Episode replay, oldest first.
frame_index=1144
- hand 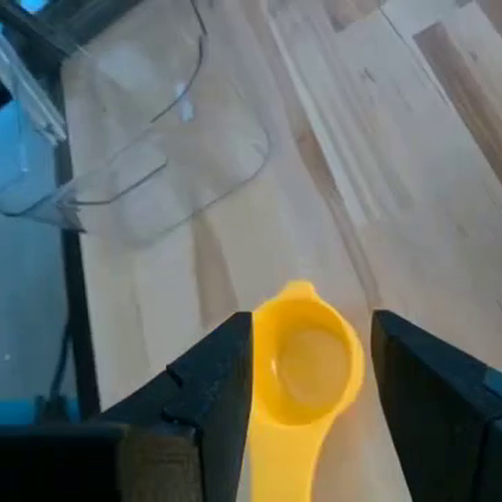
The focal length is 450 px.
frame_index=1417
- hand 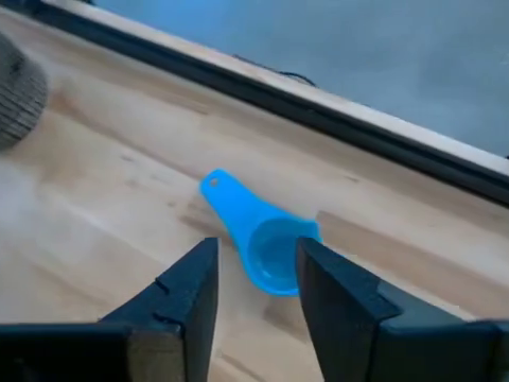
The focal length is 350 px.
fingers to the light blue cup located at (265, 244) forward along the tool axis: 17.2 centimetres.
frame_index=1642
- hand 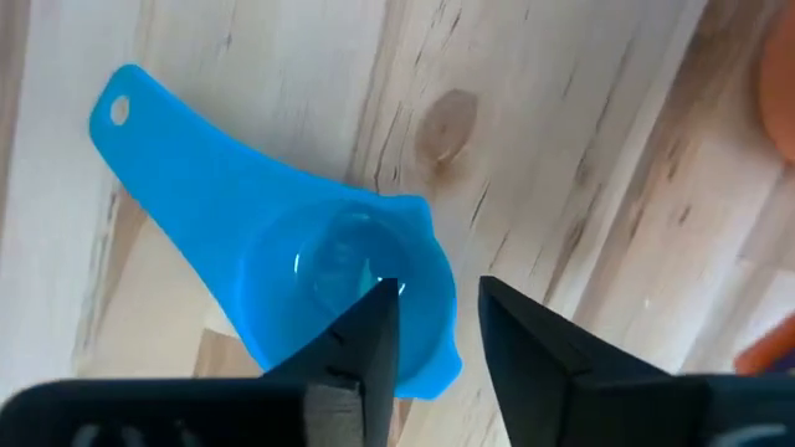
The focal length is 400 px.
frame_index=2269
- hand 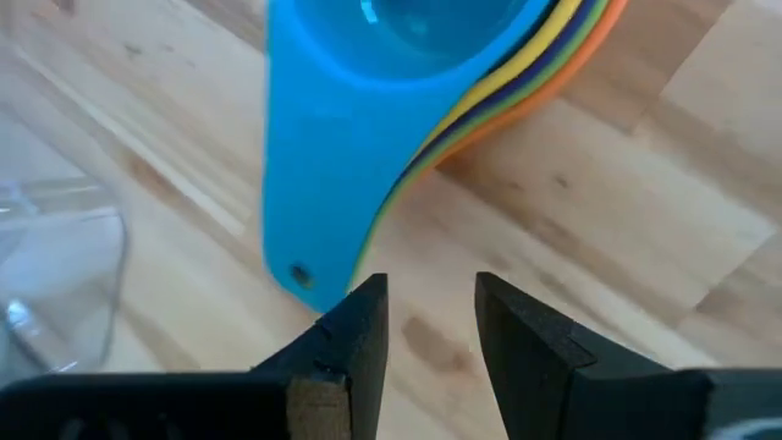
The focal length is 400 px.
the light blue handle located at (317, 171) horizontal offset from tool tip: 3.0 centimetres to the left.
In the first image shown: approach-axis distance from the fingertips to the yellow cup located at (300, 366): 13.9 centimetres.
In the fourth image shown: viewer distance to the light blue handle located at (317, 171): 9.3 centimetres.
